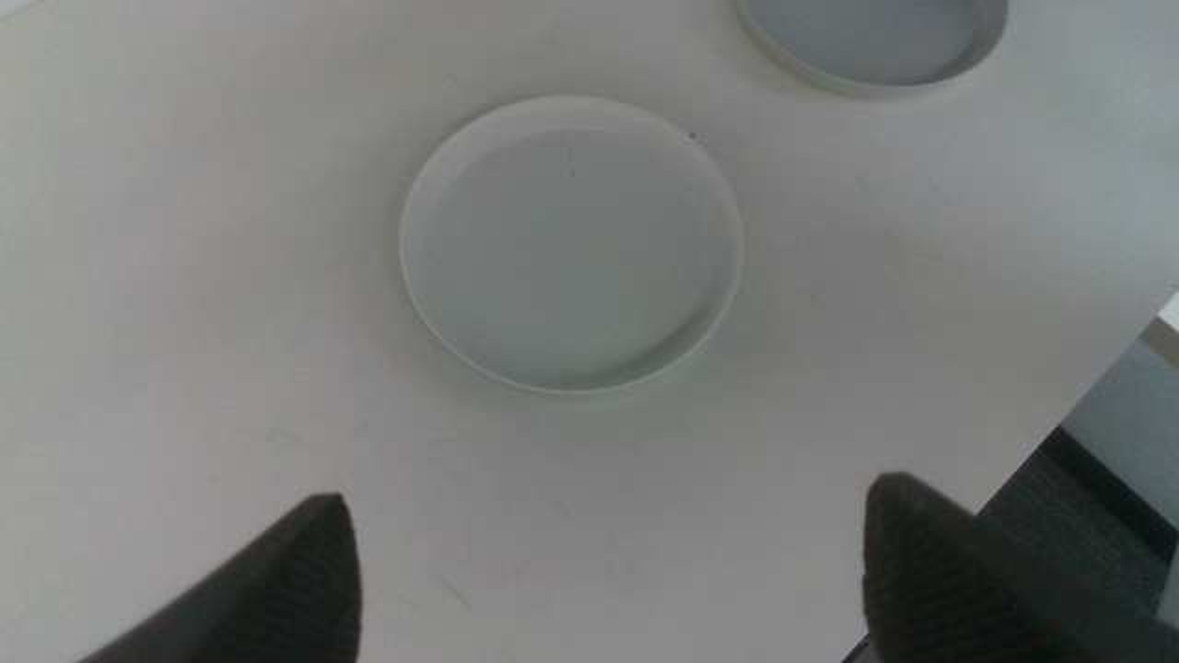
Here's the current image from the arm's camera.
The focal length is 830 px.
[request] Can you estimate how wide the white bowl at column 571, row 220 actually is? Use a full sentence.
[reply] The white bowl at column 571, row 220 is approximately 0.188 meters in width.
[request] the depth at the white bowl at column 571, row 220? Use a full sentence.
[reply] The camera sees the white bowl at column 571, row 220 at a depth of 0.484 meters.
